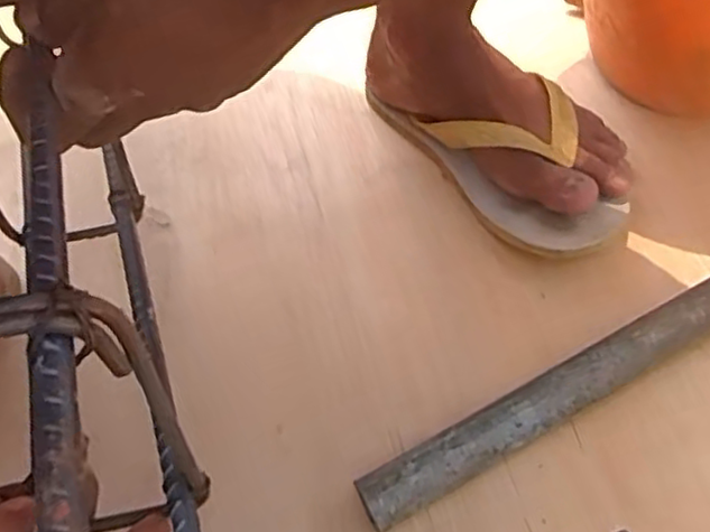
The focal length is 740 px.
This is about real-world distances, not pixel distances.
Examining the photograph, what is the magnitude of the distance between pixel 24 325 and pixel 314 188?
353mm

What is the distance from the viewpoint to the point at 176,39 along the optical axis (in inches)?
9.56

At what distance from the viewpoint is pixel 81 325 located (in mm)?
189

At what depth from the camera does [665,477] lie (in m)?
0.364

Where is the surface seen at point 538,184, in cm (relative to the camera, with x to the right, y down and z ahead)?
(11.4, -5.1, 45.1)

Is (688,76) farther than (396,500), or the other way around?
(688,76)

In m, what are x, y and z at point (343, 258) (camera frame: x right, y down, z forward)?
(-0.007, -0.006, 0.484)

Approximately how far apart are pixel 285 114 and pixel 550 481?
340 mm

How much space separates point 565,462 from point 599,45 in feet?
0.996

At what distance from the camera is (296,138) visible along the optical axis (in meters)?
0.561

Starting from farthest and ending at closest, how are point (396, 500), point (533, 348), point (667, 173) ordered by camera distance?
point (667, 173) → point (533, 348) → point (396, 500)

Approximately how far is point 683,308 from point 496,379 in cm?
10.8

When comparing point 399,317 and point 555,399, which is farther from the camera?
point 399,317

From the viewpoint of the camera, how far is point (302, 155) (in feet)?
1.798

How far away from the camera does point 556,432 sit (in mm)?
388

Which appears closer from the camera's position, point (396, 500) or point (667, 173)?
point (396, 500)

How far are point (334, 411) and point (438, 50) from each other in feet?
0.752

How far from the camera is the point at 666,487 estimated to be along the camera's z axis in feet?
1.185

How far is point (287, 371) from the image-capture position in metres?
0.440

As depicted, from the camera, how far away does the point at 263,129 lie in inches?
22.36

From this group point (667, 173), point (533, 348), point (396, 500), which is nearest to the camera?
point (396, 500)

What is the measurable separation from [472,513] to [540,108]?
253 mm

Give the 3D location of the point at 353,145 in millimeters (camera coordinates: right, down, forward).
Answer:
(-1, -91, 549)
